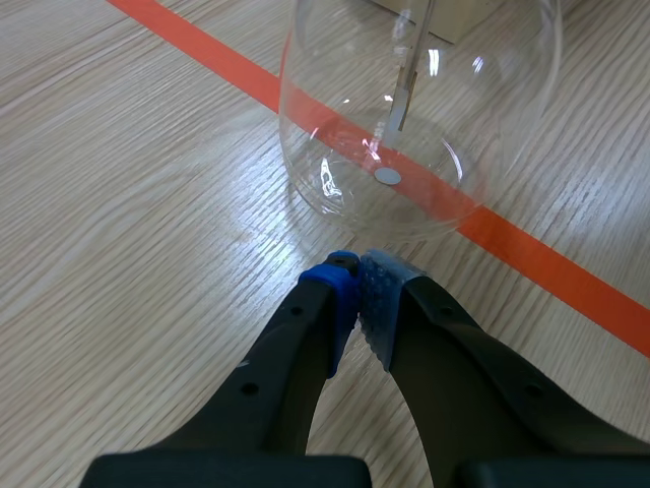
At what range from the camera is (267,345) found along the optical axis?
7.9 cm

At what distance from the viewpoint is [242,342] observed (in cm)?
14.9

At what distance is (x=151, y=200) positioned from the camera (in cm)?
17.5

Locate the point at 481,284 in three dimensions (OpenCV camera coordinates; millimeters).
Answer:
(63, 13, 164)

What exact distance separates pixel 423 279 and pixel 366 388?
2.40 inches

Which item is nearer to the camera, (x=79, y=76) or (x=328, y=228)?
(x=328, y=228)

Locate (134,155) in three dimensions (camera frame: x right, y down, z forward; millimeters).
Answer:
(-91, -45, 186)

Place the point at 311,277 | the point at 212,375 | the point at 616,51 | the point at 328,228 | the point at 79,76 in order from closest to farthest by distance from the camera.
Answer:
the point at 311,277, the point at 212,375, the point at 328,228, the point at 79,76, the point at 616,51

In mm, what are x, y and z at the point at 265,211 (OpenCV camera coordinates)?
(-27, -18, 175)

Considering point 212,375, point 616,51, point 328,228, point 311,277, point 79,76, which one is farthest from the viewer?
point 616,51

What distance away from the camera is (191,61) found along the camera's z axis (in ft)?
0.712

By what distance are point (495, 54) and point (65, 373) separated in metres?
0.266

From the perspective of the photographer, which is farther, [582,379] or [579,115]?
[579,115]

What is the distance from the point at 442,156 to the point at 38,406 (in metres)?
0.194

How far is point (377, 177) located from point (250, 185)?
0.192ft

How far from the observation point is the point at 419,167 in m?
0.191

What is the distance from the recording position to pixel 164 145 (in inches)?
7.46

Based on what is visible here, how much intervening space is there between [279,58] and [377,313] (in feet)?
0.560

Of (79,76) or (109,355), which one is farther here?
(79,76)

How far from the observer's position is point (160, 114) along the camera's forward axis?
198 mm

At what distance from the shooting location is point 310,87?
212 mm

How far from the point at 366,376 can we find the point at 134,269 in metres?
0.101

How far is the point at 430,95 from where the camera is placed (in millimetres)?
215
